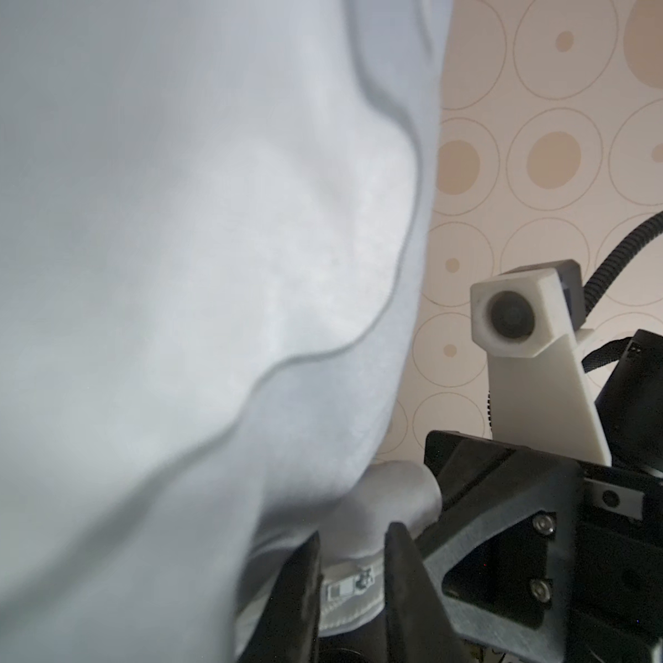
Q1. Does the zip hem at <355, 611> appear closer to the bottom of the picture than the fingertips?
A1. Yes.

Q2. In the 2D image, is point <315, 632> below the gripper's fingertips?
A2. Yes.

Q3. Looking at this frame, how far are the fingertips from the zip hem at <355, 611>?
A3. Distance is 0.030 m.

